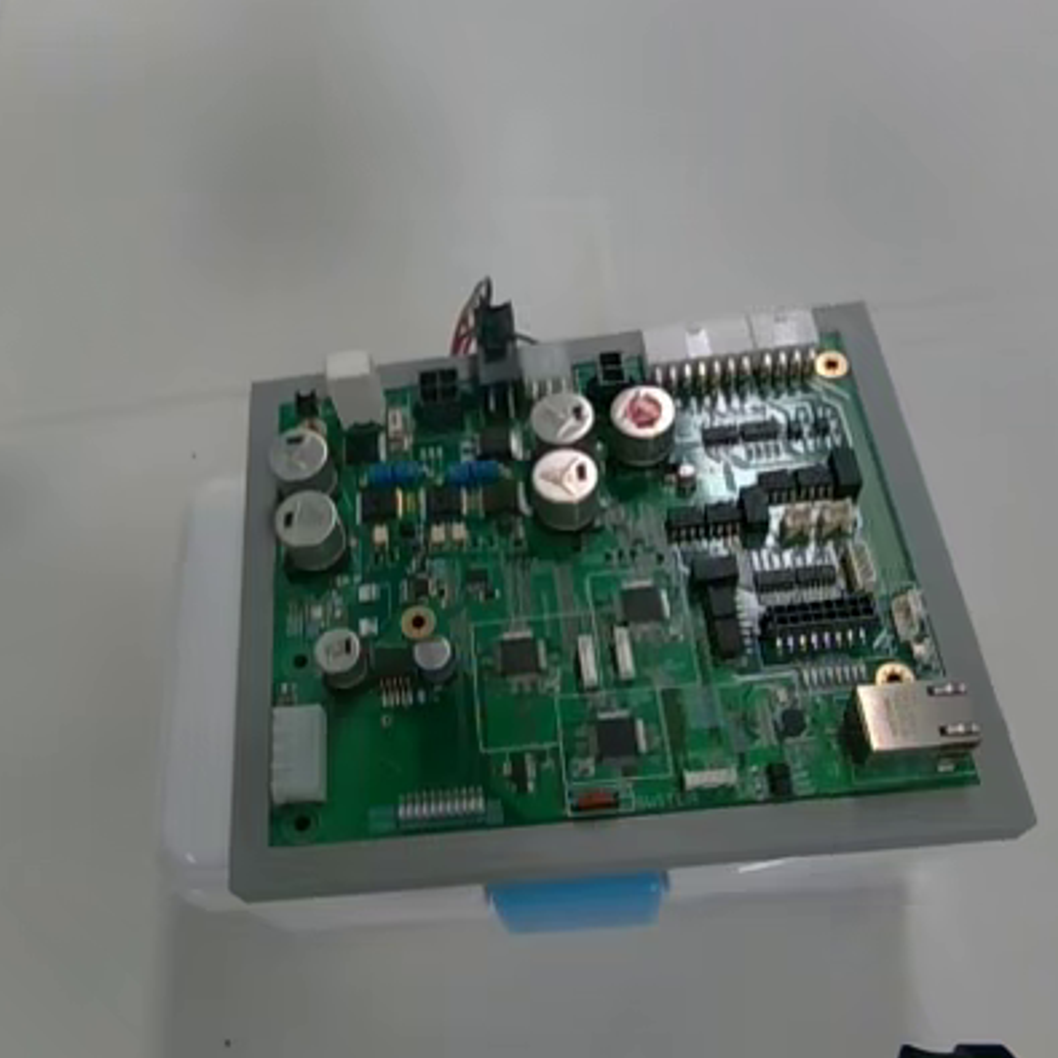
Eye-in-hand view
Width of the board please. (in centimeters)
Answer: 17.1 centimeters
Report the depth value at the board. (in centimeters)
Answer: 27.4 centimeters
